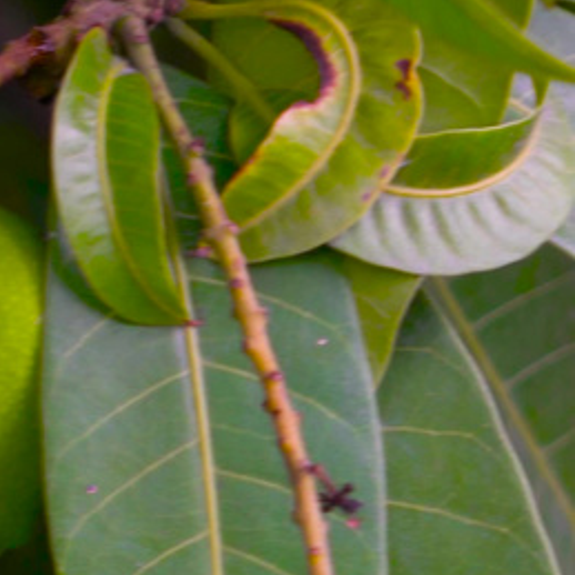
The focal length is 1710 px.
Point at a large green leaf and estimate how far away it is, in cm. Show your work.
Location: (114, 185)
Opposite edges: (87, 34), (138, 320)
Span in the image = √((138 − 87)² + (320 − 34)²) = 291 px
Actual span ≈ 5.0 cm
Distance from the camera = focal length × actual span ÷ span in the image = 1710 × 5.0 ÷ 291 = 29.4 cm
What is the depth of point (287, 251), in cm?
30.1
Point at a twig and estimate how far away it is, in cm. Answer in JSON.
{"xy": [303, 500], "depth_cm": 25.1}
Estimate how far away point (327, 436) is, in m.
0.301
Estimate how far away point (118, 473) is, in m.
0.292
